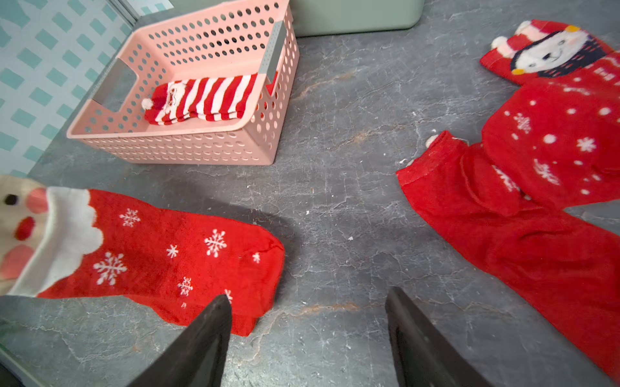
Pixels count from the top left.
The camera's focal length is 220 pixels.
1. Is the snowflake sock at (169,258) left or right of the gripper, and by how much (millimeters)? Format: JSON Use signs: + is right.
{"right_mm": -142}
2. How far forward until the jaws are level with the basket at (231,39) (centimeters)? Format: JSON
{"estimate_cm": 35.8}
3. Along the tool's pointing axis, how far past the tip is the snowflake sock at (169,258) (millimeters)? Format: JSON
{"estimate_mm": 105}
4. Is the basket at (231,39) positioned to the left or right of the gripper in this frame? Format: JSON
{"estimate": "left"}
